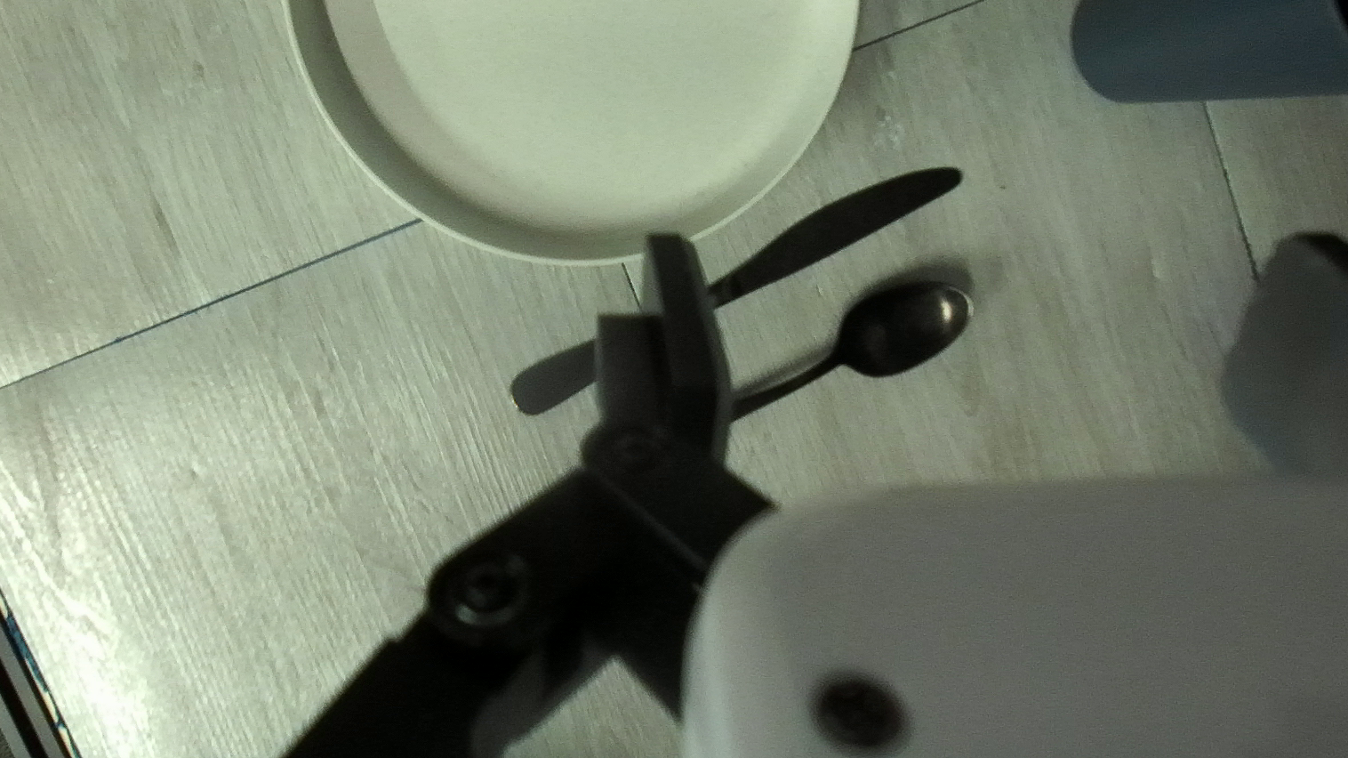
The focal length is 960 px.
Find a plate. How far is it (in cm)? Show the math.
Pixel: (585, 10)
Opposite edges: (292, 31), (854, 31)
Size in the image = 854 − 292 = 562 px
Physical size ≈ 24.7 cm
Depth = focal length × physical size ÷ size in the image = 960 × 24.7 ÷ 562 = 42.2 cm
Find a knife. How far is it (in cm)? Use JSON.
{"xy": [799, 243], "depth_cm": 45.8}
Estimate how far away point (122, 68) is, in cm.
41.1
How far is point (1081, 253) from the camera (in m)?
0.483
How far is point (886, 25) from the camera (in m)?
0.461
